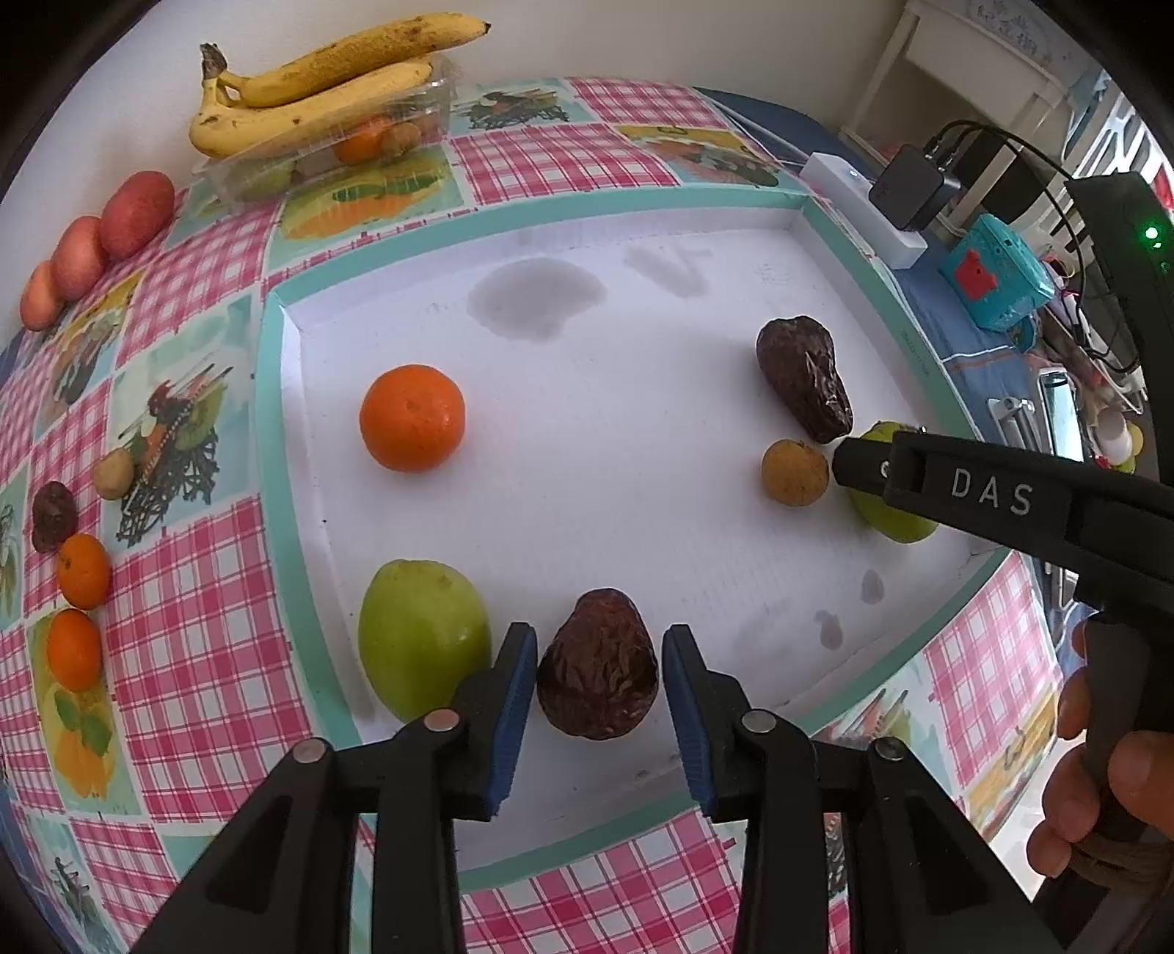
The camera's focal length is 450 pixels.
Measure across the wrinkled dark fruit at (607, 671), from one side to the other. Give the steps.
Real size: about 3.3 cm
Edges: (554, 637), (654, 702)
Size in pixels = sqrt((654 - 554)^2 + (702 - 637)^2) = 119 px
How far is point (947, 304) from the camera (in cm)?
25.0
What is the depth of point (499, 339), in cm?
17.3
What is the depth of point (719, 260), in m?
0.20
